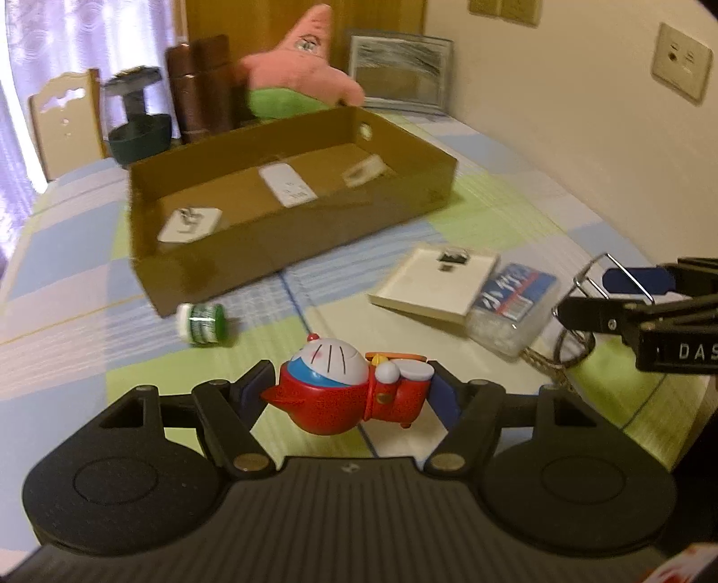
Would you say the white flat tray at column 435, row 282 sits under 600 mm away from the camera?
yes
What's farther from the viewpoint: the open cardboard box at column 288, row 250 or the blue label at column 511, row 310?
the open cardboard box
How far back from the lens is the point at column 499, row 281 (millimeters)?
253 mm
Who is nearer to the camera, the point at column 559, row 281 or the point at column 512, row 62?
the point at column 559, row 281
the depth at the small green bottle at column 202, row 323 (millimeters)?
227 mm
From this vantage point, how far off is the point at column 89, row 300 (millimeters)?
261 mm
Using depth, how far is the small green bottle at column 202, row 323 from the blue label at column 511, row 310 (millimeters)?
224 mm
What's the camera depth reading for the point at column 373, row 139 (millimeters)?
448 mm
